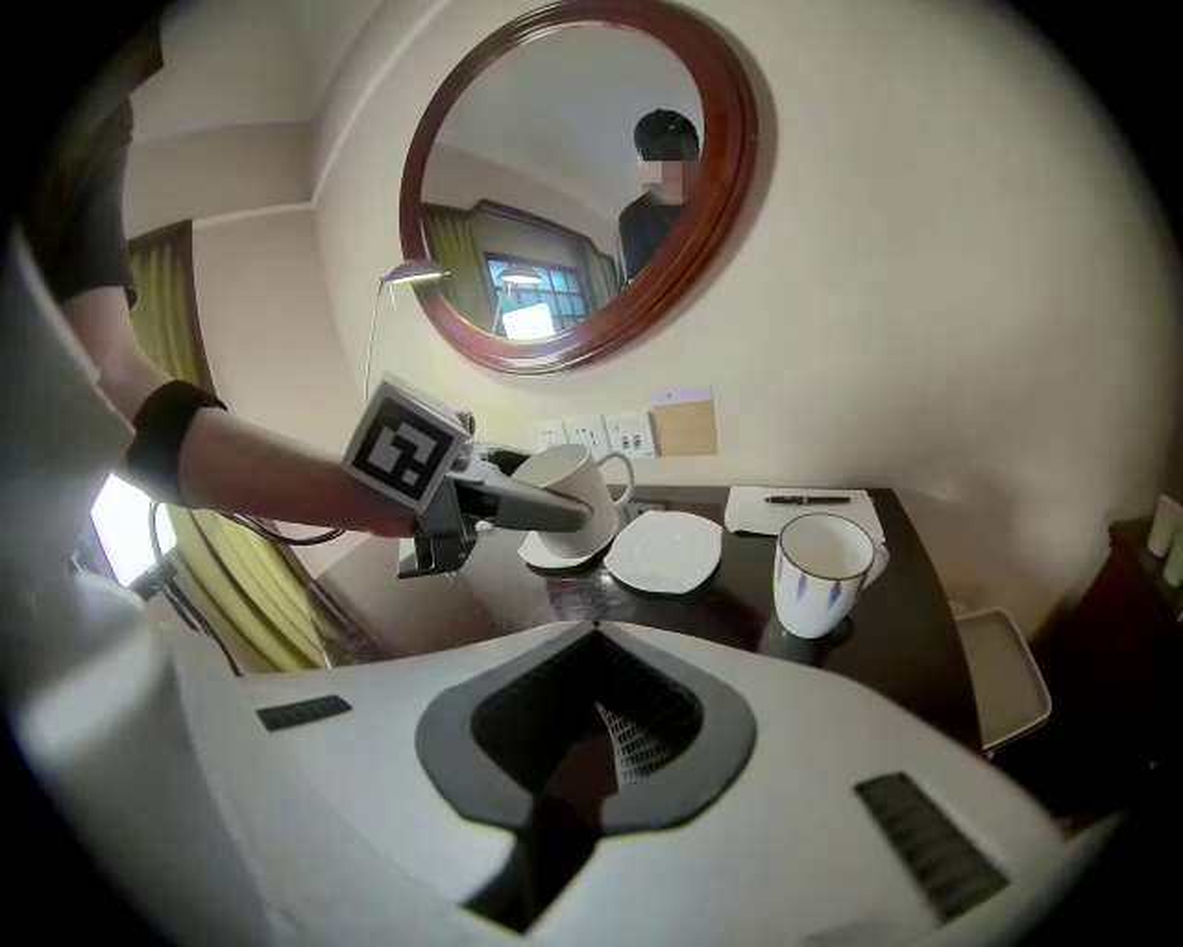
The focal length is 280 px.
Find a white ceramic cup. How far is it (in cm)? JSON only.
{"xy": [577, 485], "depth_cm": 23.4}
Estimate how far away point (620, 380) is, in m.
0.467
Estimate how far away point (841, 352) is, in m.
0.281
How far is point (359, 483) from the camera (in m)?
0.164
